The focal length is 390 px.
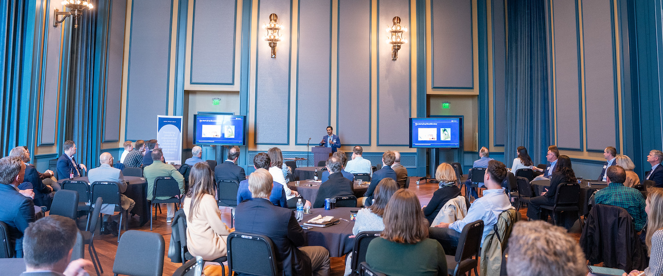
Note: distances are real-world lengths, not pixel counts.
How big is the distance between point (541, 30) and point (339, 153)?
708 cm

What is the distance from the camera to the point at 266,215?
252 cm

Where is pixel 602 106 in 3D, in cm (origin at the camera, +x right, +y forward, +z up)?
(520, 745, 61)

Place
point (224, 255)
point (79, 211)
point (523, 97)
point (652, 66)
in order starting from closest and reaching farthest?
point (224, 255)
point (79, 211)
point (652, 66)
point (523, 97)

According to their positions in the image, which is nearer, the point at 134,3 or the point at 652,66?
the point at 652,66

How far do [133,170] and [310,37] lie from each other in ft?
21.4

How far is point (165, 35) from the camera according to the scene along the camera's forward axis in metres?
10.8

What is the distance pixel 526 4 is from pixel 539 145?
369 centimetres

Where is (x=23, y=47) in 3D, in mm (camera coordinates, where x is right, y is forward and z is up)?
(-5207, 6574, 1530)

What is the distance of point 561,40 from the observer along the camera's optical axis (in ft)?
28.8

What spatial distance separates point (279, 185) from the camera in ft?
12.5

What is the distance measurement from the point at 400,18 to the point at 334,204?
8.70m

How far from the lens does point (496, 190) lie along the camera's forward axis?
2.98 metres

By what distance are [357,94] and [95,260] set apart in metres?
8.40

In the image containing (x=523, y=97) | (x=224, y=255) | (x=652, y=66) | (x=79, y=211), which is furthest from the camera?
(x=523, y=97)

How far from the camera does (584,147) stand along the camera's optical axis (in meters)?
8.07

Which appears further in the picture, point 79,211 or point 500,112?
point 500,112

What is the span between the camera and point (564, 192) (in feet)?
16.7

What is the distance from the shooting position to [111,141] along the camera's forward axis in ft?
33.1

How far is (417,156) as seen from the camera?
1127 cm

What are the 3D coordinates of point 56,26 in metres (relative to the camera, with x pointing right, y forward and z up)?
(-5.13, 7.26, 2.09)

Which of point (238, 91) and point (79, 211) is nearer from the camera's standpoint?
point (79, 211)

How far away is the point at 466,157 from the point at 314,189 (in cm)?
803
